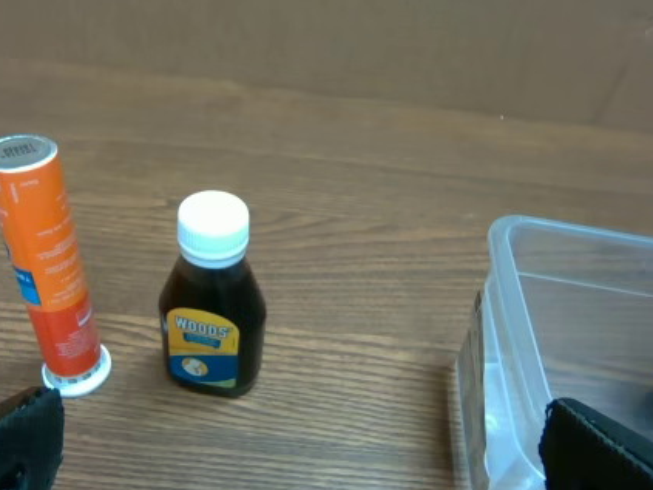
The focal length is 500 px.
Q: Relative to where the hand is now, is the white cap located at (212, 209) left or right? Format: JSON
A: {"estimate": "left"}
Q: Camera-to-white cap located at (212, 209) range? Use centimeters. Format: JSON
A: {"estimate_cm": 20.8}
